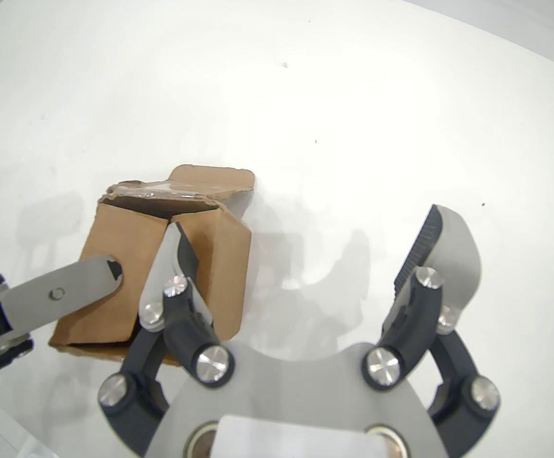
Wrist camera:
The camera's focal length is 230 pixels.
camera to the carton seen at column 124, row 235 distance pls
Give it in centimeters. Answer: 13.2 centimeters.
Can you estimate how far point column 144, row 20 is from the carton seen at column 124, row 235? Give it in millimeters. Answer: They're about 318 millimeters apart.
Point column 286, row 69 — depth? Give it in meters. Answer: Depth: 0.246 meters.
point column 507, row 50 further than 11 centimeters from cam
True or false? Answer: True.
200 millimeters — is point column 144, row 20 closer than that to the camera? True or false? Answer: False.
